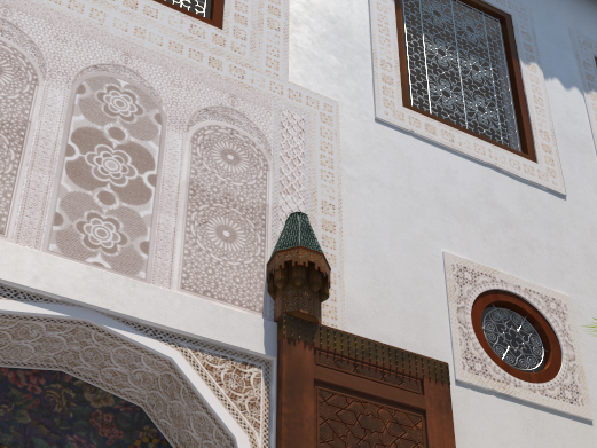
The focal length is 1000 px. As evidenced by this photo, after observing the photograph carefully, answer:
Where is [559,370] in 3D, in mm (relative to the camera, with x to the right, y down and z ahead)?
(917, 504, 3462)

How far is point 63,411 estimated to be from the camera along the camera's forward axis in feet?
9.20

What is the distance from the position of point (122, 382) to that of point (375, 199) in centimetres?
119

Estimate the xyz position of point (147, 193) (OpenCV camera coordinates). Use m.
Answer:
(-0.45, -0.09, 3.10)

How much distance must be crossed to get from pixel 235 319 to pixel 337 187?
79 centimetres

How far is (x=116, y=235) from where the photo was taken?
9.64 feet

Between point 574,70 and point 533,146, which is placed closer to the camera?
point 533,146

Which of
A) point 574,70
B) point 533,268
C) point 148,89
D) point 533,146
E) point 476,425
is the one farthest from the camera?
point 574,70

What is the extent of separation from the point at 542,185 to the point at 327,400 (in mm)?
1718

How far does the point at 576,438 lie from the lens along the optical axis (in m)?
3.28

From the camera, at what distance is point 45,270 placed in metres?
2.73

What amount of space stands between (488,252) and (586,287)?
1.49 feet

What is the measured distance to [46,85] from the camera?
3.20 metres

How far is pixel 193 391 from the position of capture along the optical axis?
2719mm

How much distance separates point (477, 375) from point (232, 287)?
2.86 feet

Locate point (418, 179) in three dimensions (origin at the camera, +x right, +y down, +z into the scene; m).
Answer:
(0.44, -0.16, 3.78)

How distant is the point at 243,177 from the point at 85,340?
0.84 m

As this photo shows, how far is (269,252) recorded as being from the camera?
317cm

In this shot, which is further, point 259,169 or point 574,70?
point 574,70

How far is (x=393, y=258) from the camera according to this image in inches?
135

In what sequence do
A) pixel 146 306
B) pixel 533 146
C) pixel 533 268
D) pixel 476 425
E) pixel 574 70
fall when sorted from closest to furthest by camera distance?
pixel 146 306 < pixel 476 425 < pixel 533 268 < pixel 533 146 < pixel 574 70

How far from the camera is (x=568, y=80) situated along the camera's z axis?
4768 millimetres
